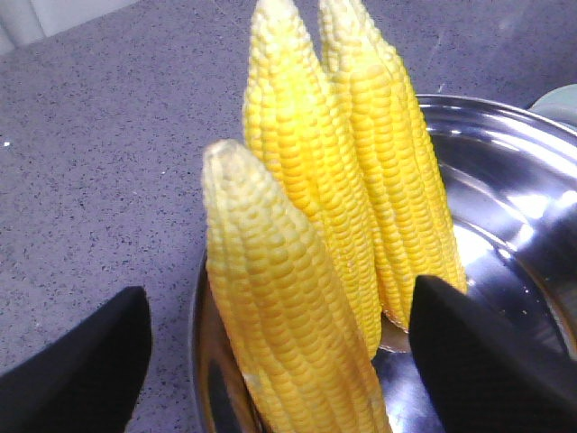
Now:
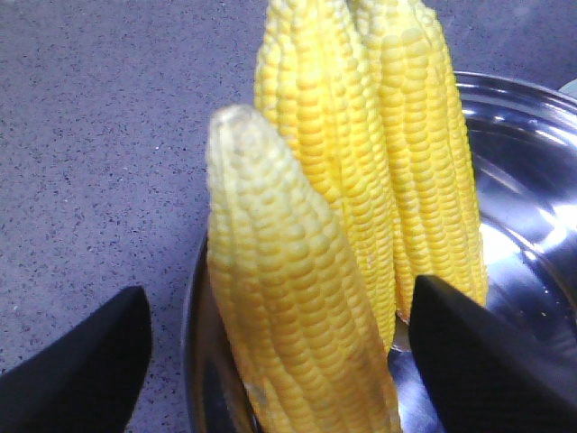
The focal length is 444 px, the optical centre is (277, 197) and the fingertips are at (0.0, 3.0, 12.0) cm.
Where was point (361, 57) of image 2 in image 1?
[329, 93]
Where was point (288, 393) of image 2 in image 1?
[279, 379]
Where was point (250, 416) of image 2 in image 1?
[250, 406]
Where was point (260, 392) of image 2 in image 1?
[256, 380]
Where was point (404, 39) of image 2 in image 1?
[368, 74]
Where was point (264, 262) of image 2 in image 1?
[251, 266]
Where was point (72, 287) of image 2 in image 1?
[89, 304]
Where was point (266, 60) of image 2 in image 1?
[250, 99]
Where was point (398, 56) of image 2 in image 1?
[364, 88]
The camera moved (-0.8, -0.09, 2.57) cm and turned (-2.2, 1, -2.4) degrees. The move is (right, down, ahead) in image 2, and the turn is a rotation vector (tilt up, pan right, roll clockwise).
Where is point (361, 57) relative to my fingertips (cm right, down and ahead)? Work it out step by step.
Match in image 1: (329, 93)
Lens distortion: small
With the camera's turn undone = (329, 93) rotated by (2.2, -1, 2.4) degrees = (326, 77)
Parallax in x = 326 - 361 = -35 px
Pixels from centre = 326 - 277 = 49 px
Depth = (focal length * move right - pixels from centre * move ahead) / parallax = (444 * (-0.8) - 49 * 2.57) / (-35) = (-355.2 - 125.93) / (-35) = -481.13 / (-35) = 13.7 cm
Right of the camera = (x - centre x) * depth / focal length = (361 - 277) * 13.7 / 444 = 2.6 cm
Down from the camera = (y - centre y) * depth / focal length = (57 - 197) * 13.7 / 444 = -4.3 cm
From the fingertips = (right, down, depth) - fingertips = (2.6, -4.3, 13.7) - (0.0, 3.0, 12.0) = (2.6, -7.3, 1.7) cm
Between the fingers? no
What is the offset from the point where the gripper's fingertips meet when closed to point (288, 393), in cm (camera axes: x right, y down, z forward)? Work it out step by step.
Match in image 1: (279, 379)
Lens distortion: small
With the camera's turn undone = (279, 379) rotated by (2.2, -1, 2.4) degrees = (264, 359)
Parallax in y = 359 - 393 = -34 px
Pixels from centre = 359 - 197 = 162 px
Depth = (focal length * move down - pixels from centre * move ahead) / parallax = (444 * (-0.09) - 162 * 2.57) / (-34) = (-39.96 - 416.34) / (-34) = -456.3 / (-34) = 13.4 cm
Right of the camera = (x - centre x) * depth / focal length = (288 - 277) * 13.4 / 444 = 0.3 cm
Down from the camera = (y - centre y) * depth / focal length = (393 - 197) * 13.4 / 444 = 5.9 cm
From the fingertips = (right, down, depth) - fingertips = (0.3, 5.9, 13.4) - (0.0, 3.0, 12.0) = (0.3, 2.9, 1.4) cm
Between the fingers? no
